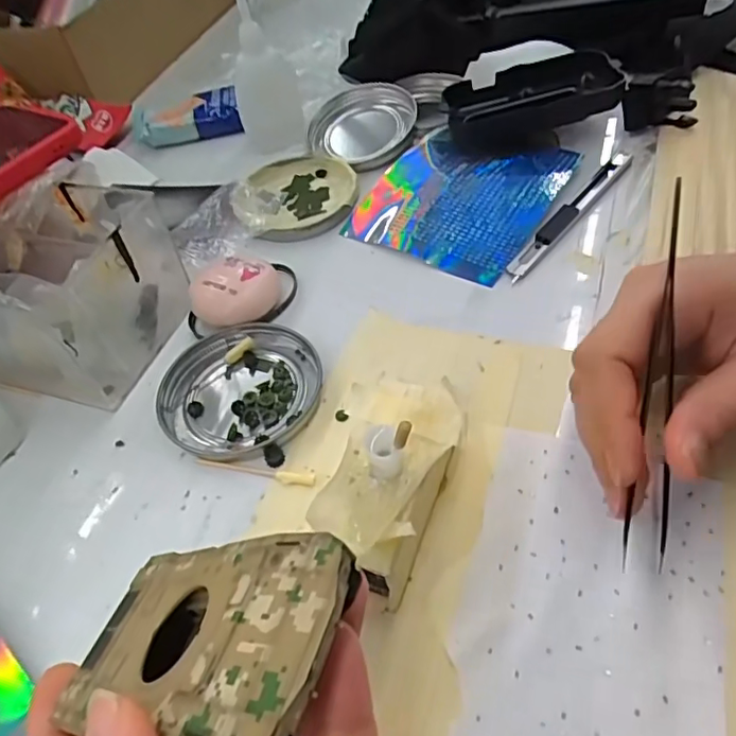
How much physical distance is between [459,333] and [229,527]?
0.478 ft

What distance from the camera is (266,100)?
425 mm

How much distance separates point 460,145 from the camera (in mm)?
397

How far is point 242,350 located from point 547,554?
0.18 metres

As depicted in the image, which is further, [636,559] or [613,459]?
[636,559]

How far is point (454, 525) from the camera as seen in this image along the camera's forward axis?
0.24 meters

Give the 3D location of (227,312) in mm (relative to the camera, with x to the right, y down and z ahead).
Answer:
(-74, -29, 317)

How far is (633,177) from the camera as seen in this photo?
0.37 meters

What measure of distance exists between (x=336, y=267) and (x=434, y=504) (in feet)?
0.54

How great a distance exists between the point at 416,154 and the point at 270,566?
1.067 feet

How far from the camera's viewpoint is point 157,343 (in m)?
0.33

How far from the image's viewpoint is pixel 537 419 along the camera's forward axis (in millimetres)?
268

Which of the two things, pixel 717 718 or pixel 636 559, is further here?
pixel 636 559

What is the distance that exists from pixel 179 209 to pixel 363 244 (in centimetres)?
13.3

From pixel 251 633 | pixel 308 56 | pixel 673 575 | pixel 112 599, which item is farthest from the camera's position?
pixel 308 56

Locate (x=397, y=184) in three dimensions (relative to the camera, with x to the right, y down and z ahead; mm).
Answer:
(19, -117, 385)

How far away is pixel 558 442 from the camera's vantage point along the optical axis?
0.851 ft

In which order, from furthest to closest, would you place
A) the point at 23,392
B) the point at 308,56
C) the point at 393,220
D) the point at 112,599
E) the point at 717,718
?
the point at 308,56, the point at 393,220, the point at 23,392, the point at 112,599, the point at 717,718

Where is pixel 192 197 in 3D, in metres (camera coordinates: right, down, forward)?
(-0.120, -0.116, 0.411)

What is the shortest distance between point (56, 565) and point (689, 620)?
247 millimetres

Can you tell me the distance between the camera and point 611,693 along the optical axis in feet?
0.65

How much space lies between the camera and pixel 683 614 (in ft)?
0.69
